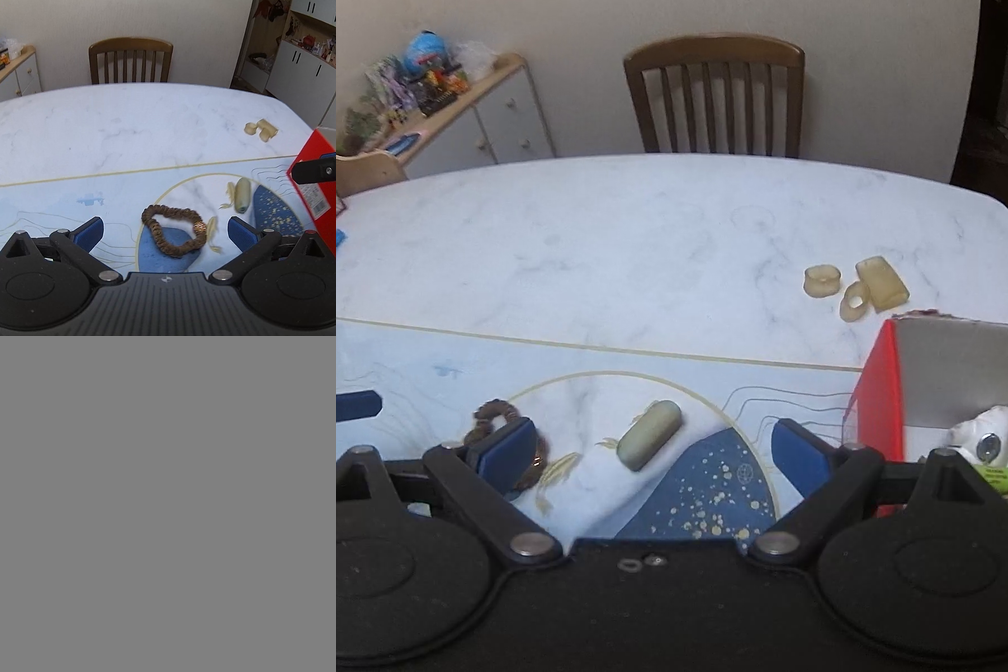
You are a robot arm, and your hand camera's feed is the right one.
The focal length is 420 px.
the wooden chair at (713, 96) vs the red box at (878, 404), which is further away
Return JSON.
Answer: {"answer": "wooden chair"}
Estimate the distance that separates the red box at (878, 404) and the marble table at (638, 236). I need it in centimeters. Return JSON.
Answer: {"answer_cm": 29.4}
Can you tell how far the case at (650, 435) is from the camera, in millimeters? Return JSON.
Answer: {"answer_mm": 259}
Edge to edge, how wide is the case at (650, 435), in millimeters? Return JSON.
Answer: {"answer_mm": 25}
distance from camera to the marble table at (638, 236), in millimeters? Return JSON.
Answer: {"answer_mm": 411}
